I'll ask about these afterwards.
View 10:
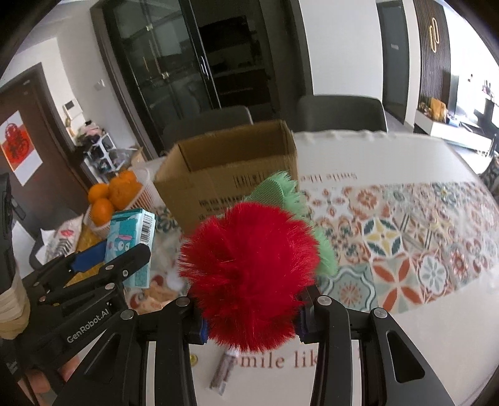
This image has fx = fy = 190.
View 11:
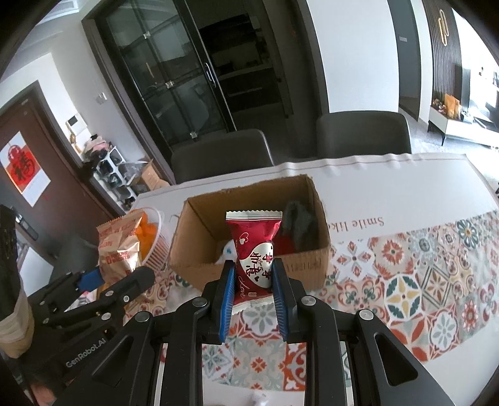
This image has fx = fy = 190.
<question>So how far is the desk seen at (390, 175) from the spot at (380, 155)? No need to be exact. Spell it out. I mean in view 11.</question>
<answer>Ninety-four millimetres.</answer>
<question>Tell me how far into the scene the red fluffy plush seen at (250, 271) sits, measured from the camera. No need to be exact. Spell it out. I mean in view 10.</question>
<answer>Seventy-five millimetres.</answer>
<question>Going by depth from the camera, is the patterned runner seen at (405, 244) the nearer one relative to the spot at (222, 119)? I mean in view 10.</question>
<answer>Yep.</answer>
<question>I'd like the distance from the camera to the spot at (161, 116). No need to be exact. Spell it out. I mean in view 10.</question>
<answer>One thousand four hundred twenty-six millimetres.</answer>
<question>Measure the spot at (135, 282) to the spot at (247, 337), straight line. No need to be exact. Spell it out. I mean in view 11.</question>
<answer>Two hundred sixty millimetres.</answer>
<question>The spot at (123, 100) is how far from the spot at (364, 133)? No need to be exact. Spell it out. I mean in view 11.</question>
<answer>One thousand six hundred eighty-eight millimetres.</answer>
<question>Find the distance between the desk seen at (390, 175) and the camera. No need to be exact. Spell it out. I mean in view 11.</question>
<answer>Four hundred thirty-nine millimetres.</answer>
